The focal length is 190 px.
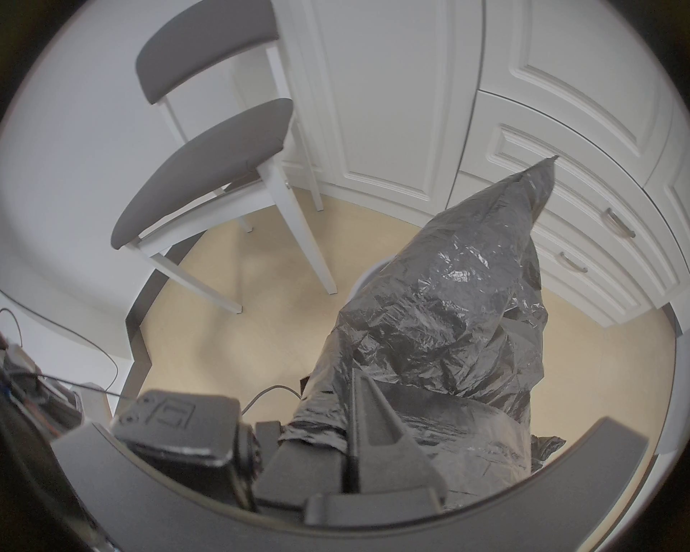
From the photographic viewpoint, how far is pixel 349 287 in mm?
556

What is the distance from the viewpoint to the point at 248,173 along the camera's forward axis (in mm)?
182

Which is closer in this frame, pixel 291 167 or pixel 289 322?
pixel 289 322

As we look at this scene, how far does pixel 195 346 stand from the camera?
1.768 ft

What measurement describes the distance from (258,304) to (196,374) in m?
0.349

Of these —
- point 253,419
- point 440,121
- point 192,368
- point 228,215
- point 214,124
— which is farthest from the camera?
point 192,368

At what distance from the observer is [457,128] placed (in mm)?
282

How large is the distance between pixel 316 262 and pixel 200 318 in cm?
56.4

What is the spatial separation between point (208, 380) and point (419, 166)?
35.49 inches

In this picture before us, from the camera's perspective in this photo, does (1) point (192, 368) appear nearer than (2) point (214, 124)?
No

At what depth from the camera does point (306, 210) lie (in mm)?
750

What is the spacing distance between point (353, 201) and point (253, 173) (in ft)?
1.769

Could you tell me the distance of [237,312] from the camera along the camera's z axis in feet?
1.848

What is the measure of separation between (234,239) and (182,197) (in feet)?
2.082

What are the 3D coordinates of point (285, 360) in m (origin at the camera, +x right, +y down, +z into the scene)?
(-0.166, 0.238, 0.483)

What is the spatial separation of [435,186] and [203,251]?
3.229 feet

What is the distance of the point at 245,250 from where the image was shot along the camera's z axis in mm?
700

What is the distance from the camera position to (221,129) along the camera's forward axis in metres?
0.288

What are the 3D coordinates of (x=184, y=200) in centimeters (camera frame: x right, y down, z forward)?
(-20.4, -9.7, 18.0)

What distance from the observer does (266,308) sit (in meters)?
0.567

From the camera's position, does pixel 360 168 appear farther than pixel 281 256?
No

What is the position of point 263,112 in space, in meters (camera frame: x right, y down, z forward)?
(-0.166, -0.336, 0.285)

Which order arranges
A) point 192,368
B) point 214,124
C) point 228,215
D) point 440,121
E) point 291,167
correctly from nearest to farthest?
point 228,215, point 440,121, point 214,124, point 192,368, point 291,167
